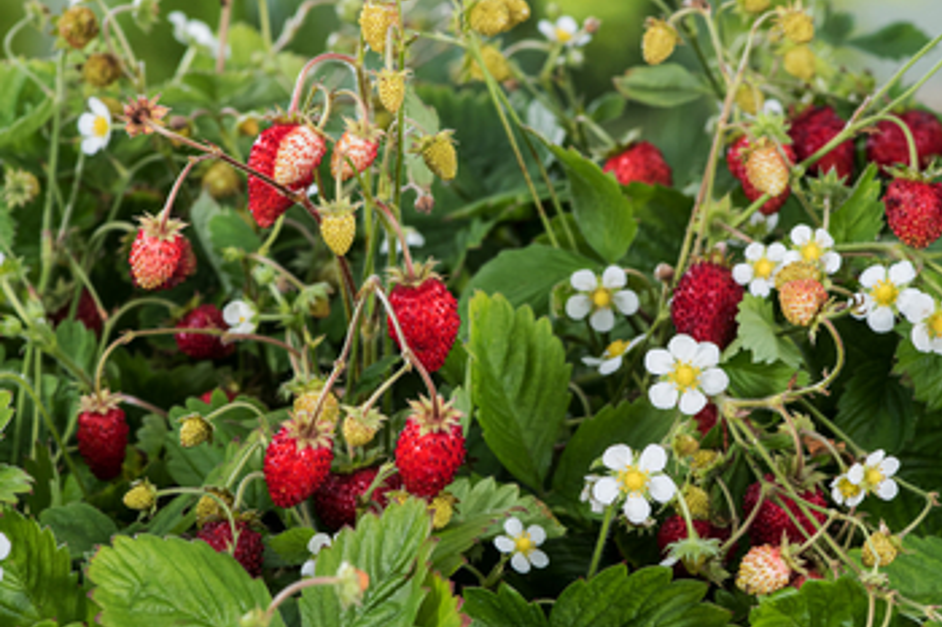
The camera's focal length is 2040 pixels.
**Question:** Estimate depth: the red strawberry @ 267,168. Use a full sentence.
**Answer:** Seen from the camera, the red strawberry @ 267,168 lies at a depth of 36.9 cm.

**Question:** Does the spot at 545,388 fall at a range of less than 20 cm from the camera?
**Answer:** No

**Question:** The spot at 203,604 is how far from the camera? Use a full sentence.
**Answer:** The spot at 203,604 appears at a camera distance of 33.3 cm.

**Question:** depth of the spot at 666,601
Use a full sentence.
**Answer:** The scene depth at the spot at 666,601 is 35.8 cm.

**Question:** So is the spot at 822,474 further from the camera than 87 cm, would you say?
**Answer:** No

